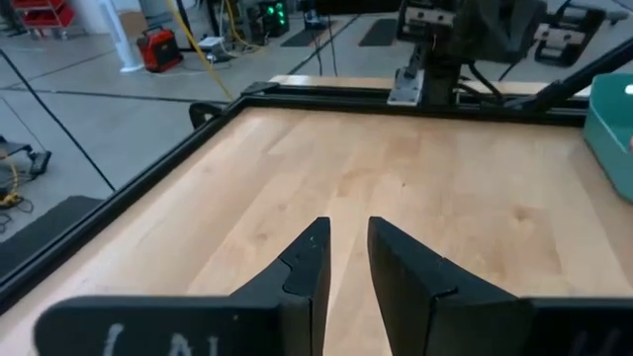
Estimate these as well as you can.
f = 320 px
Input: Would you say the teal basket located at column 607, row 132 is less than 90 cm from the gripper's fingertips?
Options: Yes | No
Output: Yes
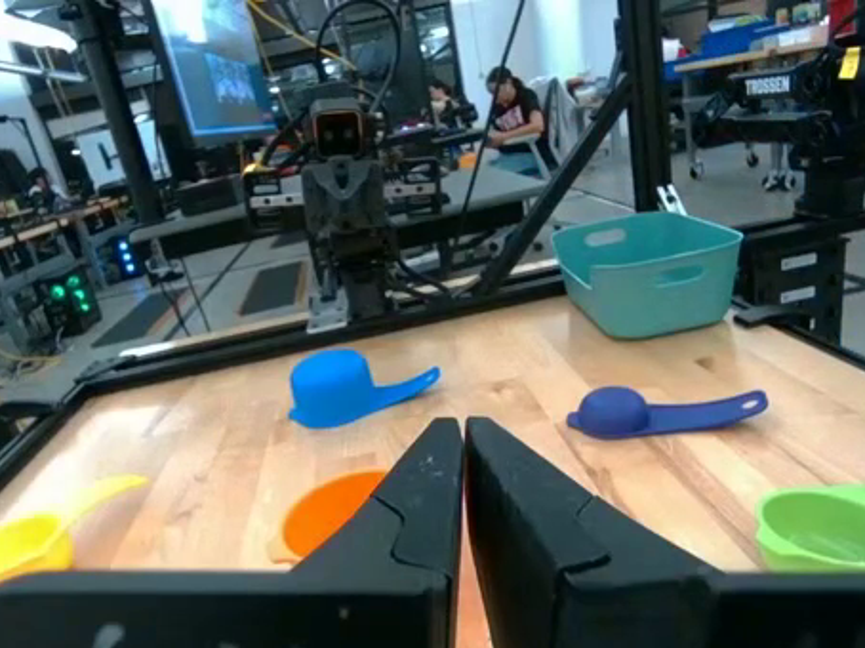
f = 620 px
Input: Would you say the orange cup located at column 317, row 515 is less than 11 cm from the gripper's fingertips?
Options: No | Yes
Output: No
